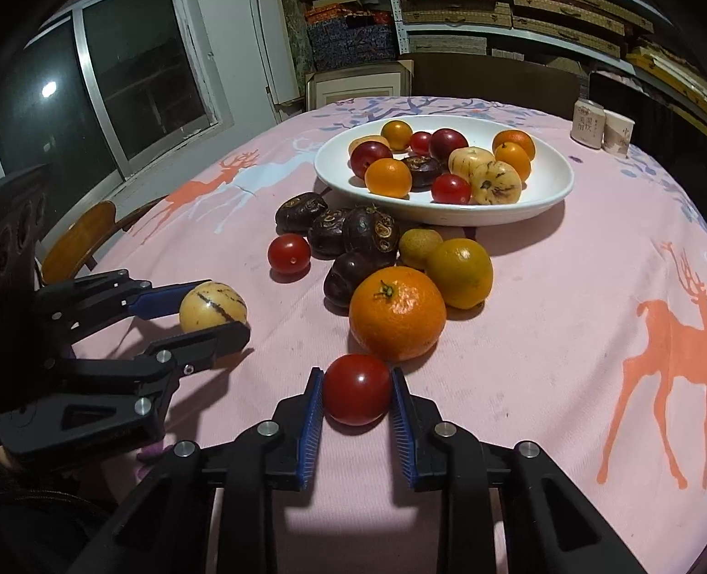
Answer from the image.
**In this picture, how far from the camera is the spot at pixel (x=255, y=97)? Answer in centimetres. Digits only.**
122.8

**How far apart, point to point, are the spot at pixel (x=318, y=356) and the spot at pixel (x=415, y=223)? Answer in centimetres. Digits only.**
11.2

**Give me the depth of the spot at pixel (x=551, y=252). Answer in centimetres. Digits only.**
16.8

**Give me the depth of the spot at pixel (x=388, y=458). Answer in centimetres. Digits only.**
10.1

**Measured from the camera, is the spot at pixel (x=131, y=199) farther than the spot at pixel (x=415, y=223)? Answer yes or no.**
yes

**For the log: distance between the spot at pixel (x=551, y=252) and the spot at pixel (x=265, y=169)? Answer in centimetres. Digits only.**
34.4

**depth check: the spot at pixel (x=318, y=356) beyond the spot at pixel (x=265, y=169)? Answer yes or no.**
no

